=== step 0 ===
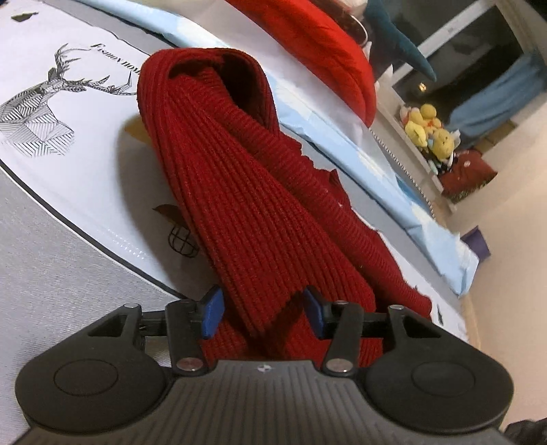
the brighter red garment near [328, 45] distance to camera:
50.8 centimetres
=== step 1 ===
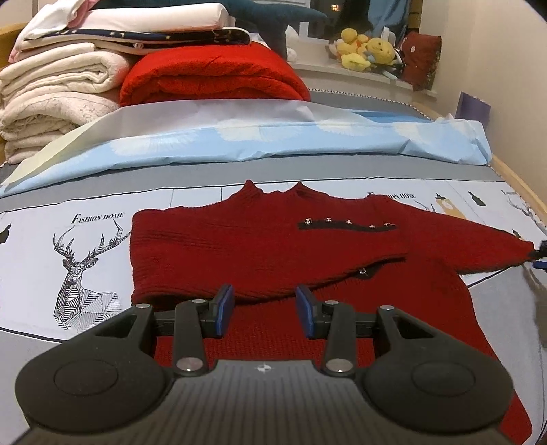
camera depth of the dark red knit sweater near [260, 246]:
36.2 centimetres
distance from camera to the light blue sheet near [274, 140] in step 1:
63.6 centimetres
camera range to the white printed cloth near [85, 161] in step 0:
15.6 centimetres
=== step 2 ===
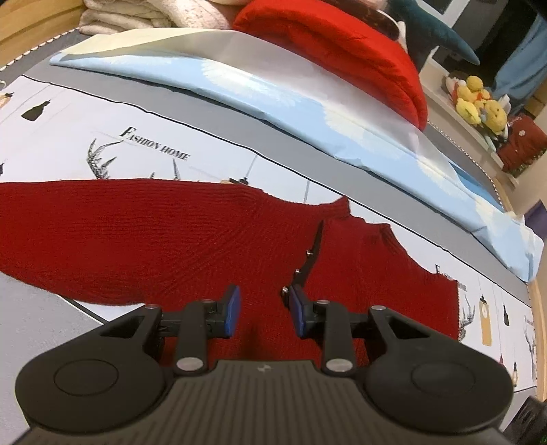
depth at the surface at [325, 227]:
34.9 centimetres
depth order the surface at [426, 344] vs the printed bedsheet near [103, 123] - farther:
The printed bedsheet near [103, 123]
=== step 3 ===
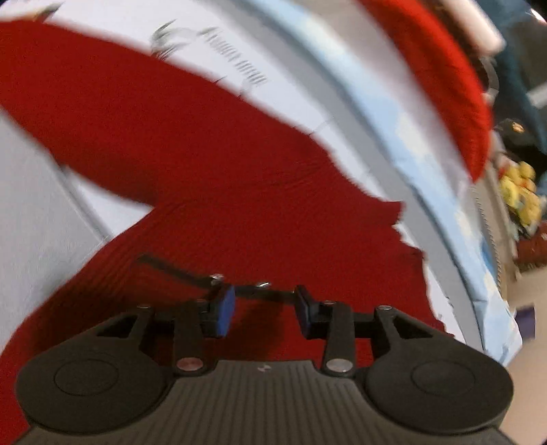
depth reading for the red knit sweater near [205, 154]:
18.6 centimetres
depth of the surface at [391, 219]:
28.4 centimetres
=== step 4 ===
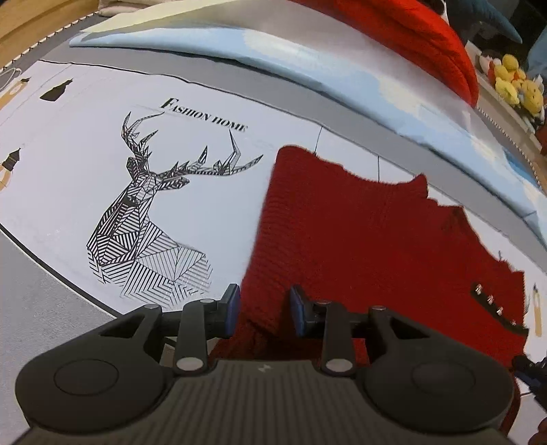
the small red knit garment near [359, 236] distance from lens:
22.5 centimetres
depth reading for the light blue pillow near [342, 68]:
42.8 centimetres
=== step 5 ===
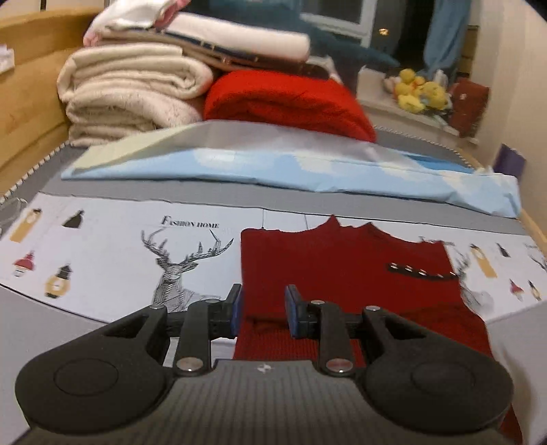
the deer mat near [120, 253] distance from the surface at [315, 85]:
72.4 centimetres
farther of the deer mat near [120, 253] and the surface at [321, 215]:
The surface at [321, 215]
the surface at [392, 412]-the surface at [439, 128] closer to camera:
The surface at [392, 412]
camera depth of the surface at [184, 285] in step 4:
20.4 centimetres
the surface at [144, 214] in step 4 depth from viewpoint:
22.4 centimetres
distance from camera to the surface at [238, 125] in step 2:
44.2 centimetres
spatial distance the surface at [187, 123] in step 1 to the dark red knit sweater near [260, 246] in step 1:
47.8 centimetres
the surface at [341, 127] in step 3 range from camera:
31.5 centimetres
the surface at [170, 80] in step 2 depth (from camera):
43.5 centimetres
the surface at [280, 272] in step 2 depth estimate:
29.2 centimetres
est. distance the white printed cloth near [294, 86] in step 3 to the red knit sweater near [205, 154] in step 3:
17.6 centimetres
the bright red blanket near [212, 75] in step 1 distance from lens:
57.9 centimetres
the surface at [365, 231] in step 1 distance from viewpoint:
39.0 centimetres
